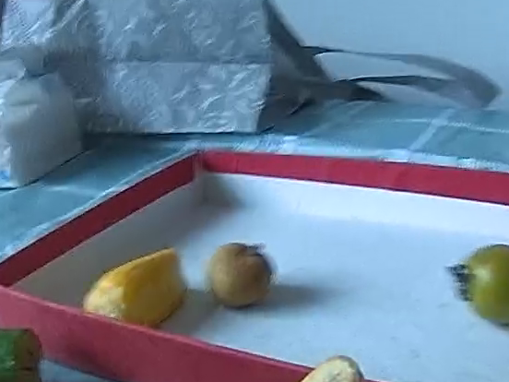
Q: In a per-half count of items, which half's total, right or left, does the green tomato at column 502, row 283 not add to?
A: Left
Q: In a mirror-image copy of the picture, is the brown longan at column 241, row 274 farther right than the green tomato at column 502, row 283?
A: Yes
